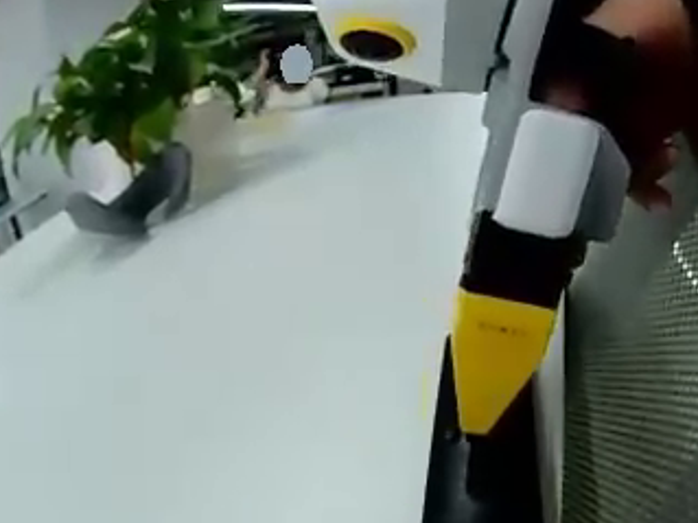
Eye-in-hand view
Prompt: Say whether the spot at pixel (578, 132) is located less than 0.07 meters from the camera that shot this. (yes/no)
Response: No

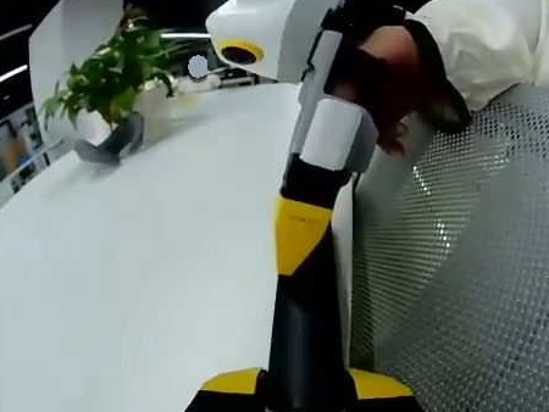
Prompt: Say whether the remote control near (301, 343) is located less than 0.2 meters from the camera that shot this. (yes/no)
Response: Yes

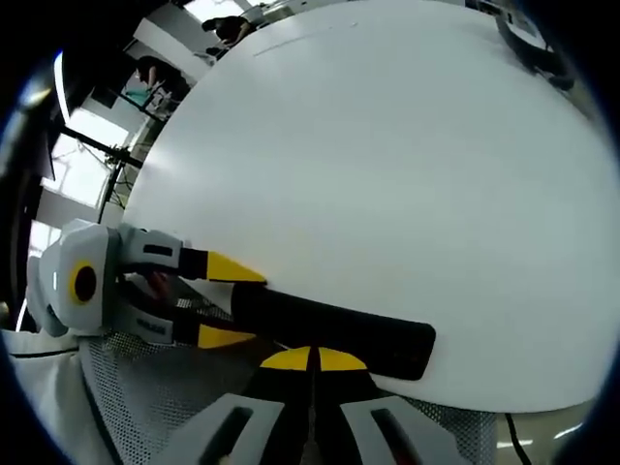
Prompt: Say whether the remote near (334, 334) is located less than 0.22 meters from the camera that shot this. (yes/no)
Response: Yes

